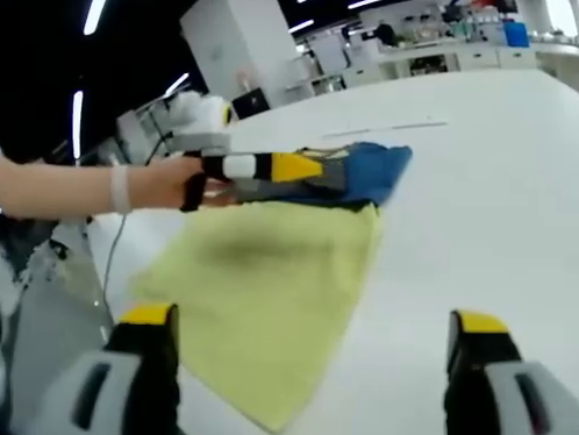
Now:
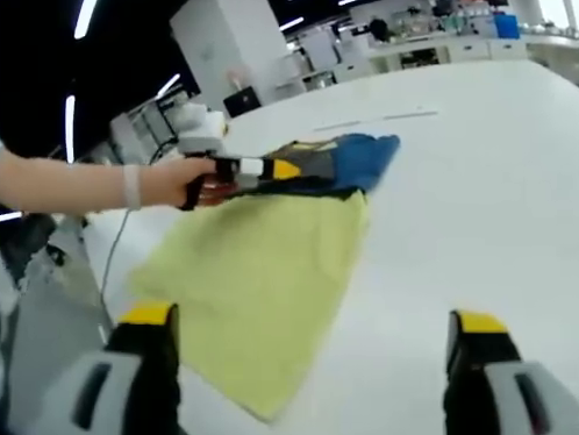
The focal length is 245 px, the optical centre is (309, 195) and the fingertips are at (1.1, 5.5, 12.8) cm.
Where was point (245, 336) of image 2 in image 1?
[251, 346]
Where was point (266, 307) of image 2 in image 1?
[274, 317]
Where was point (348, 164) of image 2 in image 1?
[360, 173]
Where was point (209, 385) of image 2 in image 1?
[212, 392]
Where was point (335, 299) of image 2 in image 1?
[346, 311]
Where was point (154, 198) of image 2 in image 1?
[143, 200]
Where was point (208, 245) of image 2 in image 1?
[214, 252]
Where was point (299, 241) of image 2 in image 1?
[310, 251]
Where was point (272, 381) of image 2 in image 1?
[279, 392]
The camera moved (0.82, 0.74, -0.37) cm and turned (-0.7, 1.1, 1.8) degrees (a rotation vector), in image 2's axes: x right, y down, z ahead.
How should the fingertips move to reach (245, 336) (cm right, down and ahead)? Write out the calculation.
In image 1: (251, 346)
Lens distortion: too large to triangulate
Depth by eye ≈ 18.5 cm
Right of the camera ≈ -5.6 cm
Down from the camera ≈ 12.5 cm
From the fingertips = (right, down, depth) - fingertips = (-5.6, 12.5, 18.5) - (1.1, 5.5, 12.8) = (-6.7, 7.0, 5.7) cm
Between the fingers? no
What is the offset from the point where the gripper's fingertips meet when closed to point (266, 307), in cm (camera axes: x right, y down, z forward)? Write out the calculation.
In image 1: (274, 317)
Lens distortion: too large to triangulate
Depth by eye ≈ 20.7 cm
Right of the camera ≈ -4.0 cm
Down from the camera ≈ 10.4 cm
From the fingertips = (right, down, depth) - fingertips = (-4.0, 10.4, 20.7) - (1.1, 5.5, 12.8) = (-5.1, 4.9, 7.9) cm
Between the fingers? no
